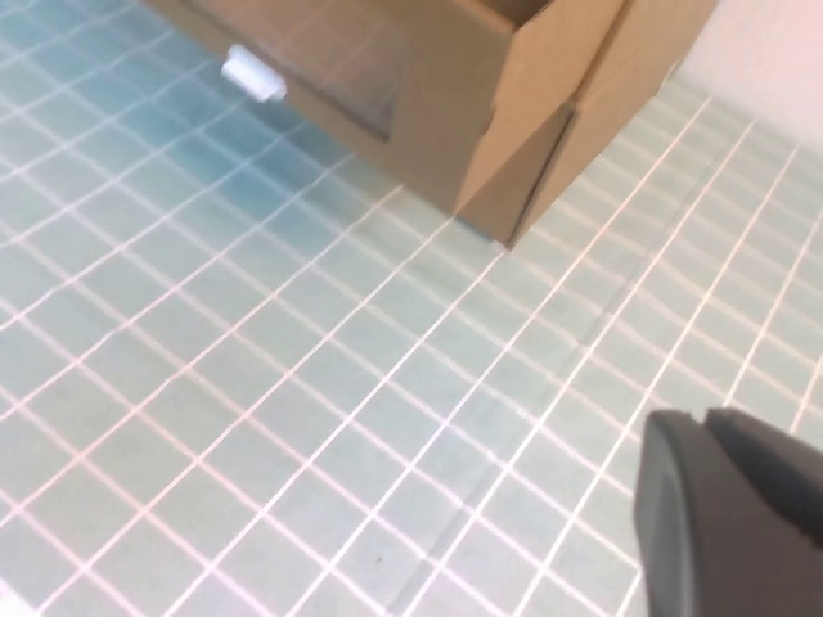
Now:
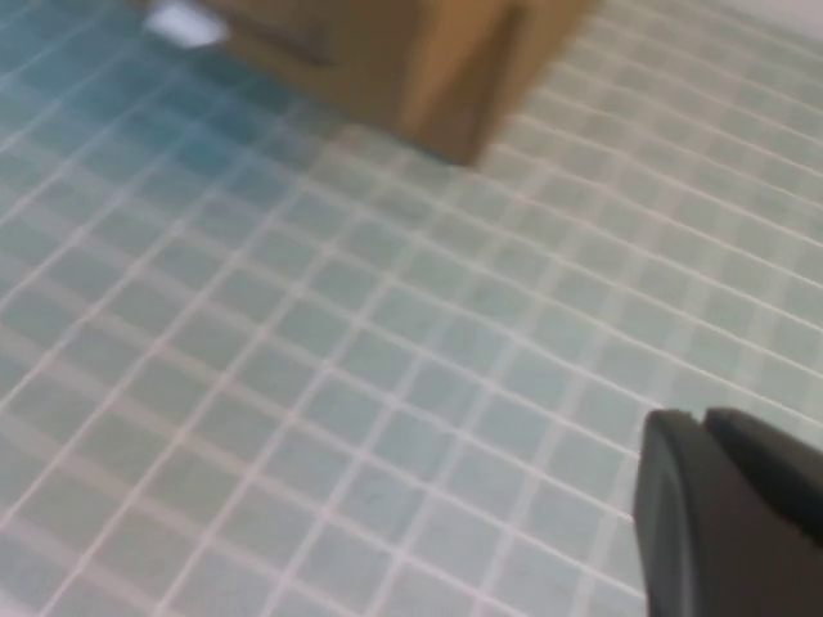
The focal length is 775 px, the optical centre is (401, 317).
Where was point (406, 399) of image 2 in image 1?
[422, 467]
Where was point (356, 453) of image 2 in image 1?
[366, 512]
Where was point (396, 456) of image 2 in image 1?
[405, 523]
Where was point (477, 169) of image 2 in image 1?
[513, 249]
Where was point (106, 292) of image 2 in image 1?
[140, 309]
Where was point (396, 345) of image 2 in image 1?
[418, 409]
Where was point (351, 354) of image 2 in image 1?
[373, 411]
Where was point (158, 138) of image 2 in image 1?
[213, 165]
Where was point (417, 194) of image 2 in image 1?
[455, 263]
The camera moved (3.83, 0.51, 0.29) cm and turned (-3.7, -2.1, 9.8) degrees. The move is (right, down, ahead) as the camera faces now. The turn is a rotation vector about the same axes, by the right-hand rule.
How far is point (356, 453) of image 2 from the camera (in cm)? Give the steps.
Same point in image 1: (366, 512)
Lens distortion: small
With the camera's turn undone = (366, 512) rotated by (3.7, 2.1, -9.8) degrees = (424, 460)
Shift in x = 424 - 356 = 68 px
Pixels from centre = 424 - 401 = 23 px
Depth = (focal length × move right - pixels from centre × move ahead) / shift = (775 × 3.83 - 23 × 0.29) / 68 = (2968.25 - 6.67) / 68 = 2961.58 / 68 = 43.6 cm
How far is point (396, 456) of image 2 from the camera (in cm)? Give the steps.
Same point in image 1: (405, 523)
Lens distortion: small
With the camera's turn undone = (405, 523) rotated by (3.7, 2.1, -9.8) degrees = (463, 465)
Shift in x = 463 - 396 = 67 px
Pixels from centre = 463 - 401 = 62 px
Depth = (focal length × move right - pixels from centre × move ahead) / shift = (775 × 3.83 - 62 × 0.29) / 67 = (2968.25 - 17.98) / 67 = 2950.27 / 67 = 44.0 cm
